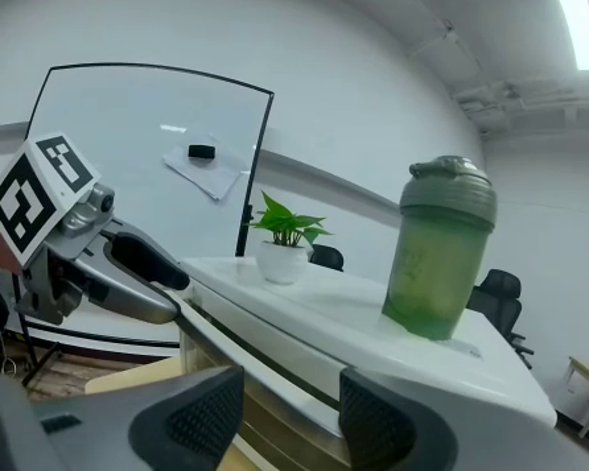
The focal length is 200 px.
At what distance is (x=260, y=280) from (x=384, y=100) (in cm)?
177.5

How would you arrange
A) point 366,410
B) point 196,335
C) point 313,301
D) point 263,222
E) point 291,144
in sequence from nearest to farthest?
point 366,410, point 196,335, point 313,301, point 263,222, point 291,144

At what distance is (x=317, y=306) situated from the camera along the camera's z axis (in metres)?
0.173

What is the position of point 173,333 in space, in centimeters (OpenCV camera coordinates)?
(-77.1, 59.1, 104.4)

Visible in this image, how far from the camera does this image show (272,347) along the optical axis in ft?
0.501

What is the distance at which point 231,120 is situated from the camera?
2.804 ft

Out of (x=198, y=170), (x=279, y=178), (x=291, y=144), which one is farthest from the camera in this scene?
(x=279, y=178)

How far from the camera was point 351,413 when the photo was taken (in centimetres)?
6.6

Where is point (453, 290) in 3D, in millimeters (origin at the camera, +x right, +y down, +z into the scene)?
(124, 39, 126)

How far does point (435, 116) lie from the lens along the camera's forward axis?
5.402 feet

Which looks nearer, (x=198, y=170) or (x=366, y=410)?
(x=366, y=410)

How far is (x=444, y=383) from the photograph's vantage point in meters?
0.079

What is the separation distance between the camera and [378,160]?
1.401 m

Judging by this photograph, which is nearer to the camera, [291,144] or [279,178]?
[291,144]

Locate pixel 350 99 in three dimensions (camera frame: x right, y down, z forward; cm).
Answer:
(38.0, -95.7, 126.3)

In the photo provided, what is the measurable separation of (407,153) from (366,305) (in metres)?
1.762

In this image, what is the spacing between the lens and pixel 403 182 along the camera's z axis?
1.529 m

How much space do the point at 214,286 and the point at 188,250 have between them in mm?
737

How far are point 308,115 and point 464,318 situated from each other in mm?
1290

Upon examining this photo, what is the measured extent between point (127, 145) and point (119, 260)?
0.850m

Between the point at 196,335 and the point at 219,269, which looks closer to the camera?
the point at 196,335

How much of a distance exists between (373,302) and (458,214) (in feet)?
0.425

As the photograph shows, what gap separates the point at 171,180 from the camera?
784 mm
